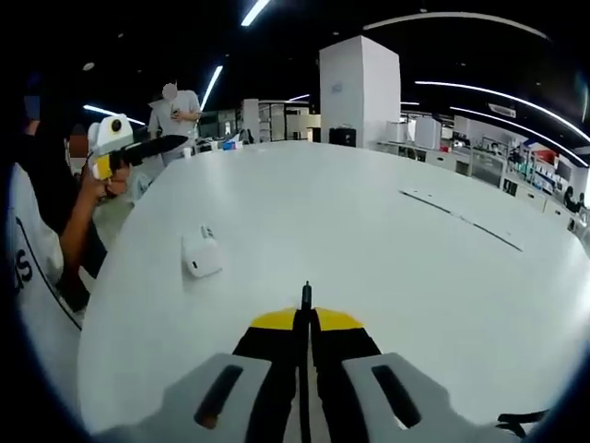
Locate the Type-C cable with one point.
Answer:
[306, 296]

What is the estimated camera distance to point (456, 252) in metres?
0.195

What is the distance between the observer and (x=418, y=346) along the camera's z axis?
10.3 cm

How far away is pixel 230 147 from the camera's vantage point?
1306mm

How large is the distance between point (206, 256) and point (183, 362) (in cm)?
9.8

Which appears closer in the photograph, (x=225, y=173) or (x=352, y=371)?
(x=352, y=371)

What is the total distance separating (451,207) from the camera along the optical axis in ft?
1.050

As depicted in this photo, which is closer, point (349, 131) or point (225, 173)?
point (225, 173)

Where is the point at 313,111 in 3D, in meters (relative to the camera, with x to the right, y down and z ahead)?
(0.152, -2.297, 3.421)

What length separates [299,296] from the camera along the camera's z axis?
6.18 inches

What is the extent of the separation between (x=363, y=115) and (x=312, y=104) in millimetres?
1461

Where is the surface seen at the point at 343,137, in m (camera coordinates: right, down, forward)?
(0.547, -1.294, 2.631)

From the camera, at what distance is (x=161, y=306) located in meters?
0.129

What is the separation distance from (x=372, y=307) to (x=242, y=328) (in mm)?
104

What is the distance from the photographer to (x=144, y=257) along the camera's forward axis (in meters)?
0.189

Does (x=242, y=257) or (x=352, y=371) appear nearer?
(x=352, y=371)

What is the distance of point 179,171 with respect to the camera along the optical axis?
28.61 inches

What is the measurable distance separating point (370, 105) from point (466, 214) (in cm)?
285.2
